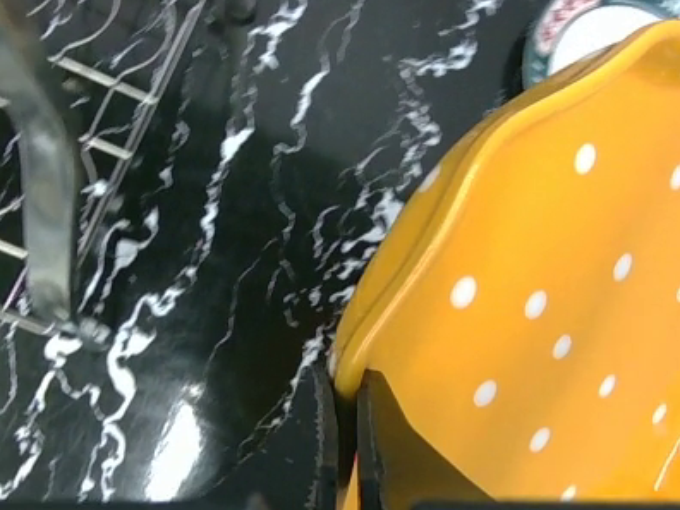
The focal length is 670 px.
### Of the two, pixel 411,7 and pixel 167,438, which one is farther back?
Pixel 411,7

### Is pixel 19,375 less than 0.95 meters out from the lens? Reply YES or NO.
YES

### Which is nearest the camera out of pixel 598,397 and pixel 567,50?
Pixel 598,397

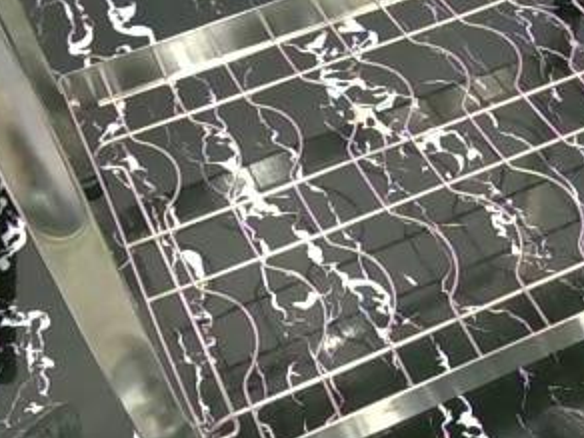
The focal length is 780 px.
### Of the two, pixel 217,13 and pixel 69,197, which one is farther back?
Pixel 217,13

### Is pixel 27,215 less than 0.2 meters out from the lens? Reply YES or NO.
NO

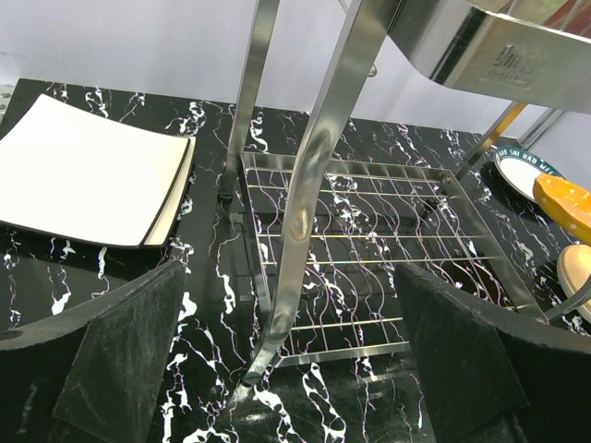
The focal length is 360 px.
### Of the two, pixel 339,110 and pixel 44,371, which one is farther back?
Pixel 339,110

### Is pixel 319,268 less than 0.97 meters out from the lens? Reply YES or NO.
YES

